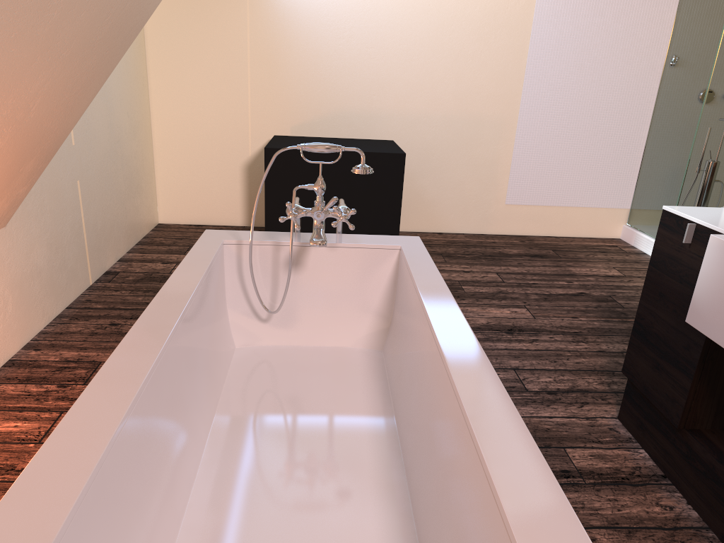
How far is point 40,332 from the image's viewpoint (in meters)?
2.97

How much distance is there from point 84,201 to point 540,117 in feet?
11.2

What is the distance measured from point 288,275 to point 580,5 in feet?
12.7

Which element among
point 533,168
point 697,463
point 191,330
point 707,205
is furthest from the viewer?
point 533,168

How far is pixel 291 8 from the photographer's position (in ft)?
15.1

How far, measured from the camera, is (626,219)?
17.4 ft

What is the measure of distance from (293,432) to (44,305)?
1.89m

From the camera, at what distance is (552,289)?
3950 millimetres

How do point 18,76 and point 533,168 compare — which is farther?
point 533,168

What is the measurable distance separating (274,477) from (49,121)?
1513 millimetres

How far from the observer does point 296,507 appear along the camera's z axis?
144cm

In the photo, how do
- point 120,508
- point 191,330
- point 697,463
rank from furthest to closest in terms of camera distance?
point 697,463
point 191,330
point 120,508

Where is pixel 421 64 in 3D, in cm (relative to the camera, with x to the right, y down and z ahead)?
(45, -176, 477)

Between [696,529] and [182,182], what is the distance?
4254 mm

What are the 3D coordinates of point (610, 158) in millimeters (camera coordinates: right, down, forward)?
(2019, -1125, 5090)

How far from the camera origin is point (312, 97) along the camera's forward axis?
4809 millimetres

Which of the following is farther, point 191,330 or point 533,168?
point 533,168

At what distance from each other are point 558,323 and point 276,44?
2.94 meters

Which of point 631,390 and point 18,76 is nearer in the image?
point 18,76

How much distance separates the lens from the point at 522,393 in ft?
8.62

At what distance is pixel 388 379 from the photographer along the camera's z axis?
2046 mm

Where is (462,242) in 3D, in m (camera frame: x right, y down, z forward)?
(0.80, -0.43, 4.98)

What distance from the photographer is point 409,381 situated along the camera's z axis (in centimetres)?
180
